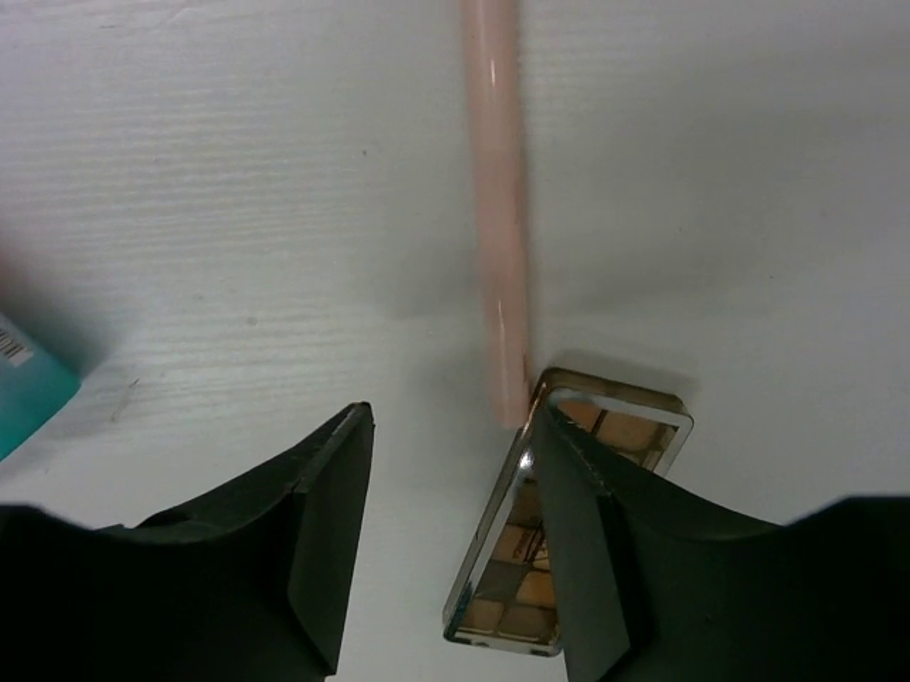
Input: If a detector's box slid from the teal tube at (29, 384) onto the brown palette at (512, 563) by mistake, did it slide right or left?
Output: Right.
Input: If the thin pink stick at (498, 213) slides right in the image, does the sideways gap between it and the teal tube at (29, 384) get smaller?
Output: No.
